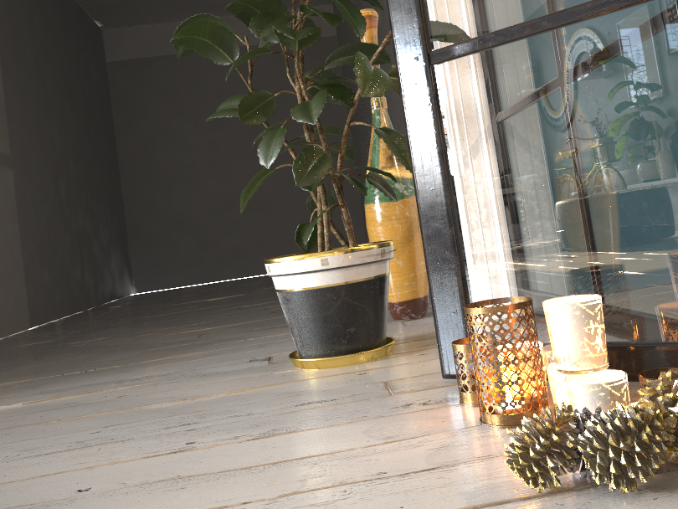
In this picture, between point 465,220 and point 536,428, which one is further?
point 465,220

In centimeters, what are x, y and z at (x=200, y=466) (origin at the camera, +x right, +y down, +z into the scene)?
(-22, 33, 123)

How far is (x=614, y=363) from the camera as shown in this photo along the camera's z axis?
1.30 m

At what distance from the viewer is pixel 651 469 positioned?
0.83m

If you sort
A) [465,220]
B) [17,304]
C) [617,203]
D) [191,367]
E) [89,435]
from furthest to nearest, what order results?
[17,304] → [191,367] → [89,435] → [465,220] → [617,203]

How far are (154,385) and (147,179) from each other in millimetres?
6586

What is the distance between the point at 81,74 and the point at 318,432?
6.66 meters

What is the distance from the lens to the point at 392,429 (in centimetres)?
126

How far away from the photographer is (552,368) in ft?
3.64

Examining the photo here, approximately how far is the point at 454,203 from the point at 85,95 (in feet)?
21.4

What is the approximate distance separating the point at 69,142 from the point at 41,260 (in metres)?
1.45

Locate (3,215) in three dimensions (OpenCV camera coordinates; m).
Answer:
(-2.15, -0.26, 4.83)

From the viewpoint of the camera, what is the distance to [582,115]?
1.28m

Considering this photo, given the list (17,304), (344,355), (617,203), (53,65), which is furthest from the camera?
(53,65)

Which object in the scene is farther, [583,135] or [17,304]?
[17,304]

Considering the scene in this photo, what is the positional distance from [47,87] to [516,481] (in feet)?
19.5

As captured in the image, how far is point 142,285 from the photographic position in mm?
8357

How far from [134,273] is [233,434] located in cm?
726

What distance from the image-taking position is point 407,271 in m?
2.57

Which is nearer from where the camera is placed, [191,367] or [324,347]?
[324,347]

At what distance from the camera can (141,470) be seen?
1253 millimetres

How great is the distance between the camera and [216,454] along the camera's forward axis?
128 centimetres

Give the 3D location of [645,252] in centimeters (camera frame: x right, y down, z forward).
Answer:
(52, 0, 125)
